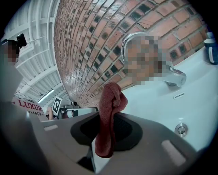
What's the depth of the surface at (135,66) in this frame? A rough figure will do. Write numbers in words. ten inches
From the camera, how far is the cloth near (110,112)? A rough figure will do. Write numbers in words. four inches
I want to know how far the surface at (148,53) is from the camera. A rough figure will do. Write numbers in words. seven inches
